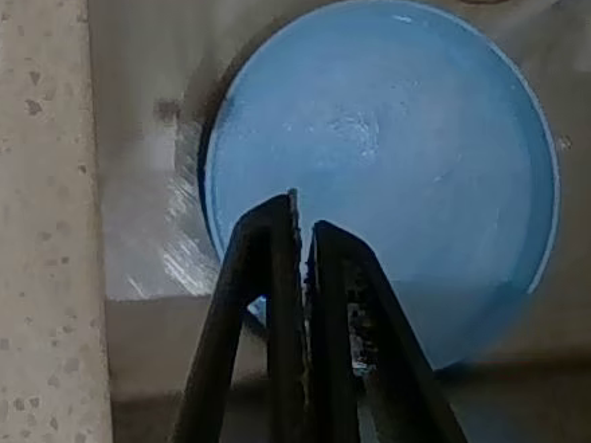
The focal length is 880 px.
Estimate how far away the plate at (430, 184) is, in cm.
48.5
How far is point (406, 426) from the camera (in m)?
0.098
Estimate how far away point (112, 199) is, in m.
0.456
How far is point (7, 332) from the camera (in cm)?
22.9
